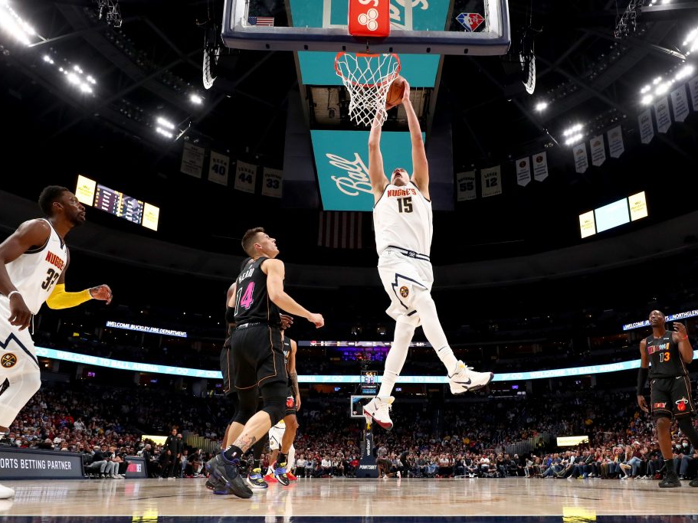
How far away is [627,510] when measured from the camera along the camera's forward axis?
2.71 metres

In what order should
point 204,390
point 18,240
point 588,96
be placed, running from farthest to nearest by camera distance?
point 204,390 → point 588,96 → point 18,240

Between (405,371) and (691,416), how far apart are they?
2945cm

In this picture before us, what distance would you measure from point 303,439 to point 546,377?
15869 millimetres

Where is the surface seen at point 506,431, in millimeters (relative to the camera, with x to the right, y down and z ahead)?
(9980, 10796, 33575)

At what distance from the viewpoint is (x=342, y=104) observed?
13.3m

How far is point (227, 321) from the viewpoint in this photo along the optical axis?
5465 mm

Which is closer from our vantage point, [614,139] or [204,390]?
[614,139]

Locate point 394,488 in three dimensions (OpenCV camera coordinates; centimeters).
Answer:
(60, 301, 705)

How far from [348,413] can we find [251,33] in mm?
32524

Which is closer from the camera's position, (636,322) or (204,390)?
(636,322)

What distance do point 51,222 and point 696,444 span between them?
7.73m

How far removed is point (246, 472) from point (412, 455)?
2115 centimetres

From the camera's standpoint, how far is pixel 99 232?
2908 cm

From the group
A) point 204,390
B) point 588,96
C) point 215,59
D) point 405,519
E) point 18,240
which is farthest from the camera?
point 204,390

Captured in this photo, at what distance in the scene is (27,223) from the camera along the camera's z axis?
148 inches

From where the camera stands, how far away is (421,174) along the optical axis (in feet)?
15.9

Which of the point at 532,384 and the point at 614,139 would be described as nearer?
the point at 614,139

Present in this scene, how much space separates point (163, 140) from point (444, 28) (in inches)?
781

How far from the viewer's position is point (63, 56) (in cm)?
1943

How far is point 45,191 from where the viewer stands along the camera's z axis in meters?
4.20

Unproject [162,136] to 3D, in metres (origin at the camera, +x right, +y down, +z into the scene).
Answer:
(-8.20, -5.49, 23.50)

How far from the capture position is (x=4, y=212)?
2549 cm
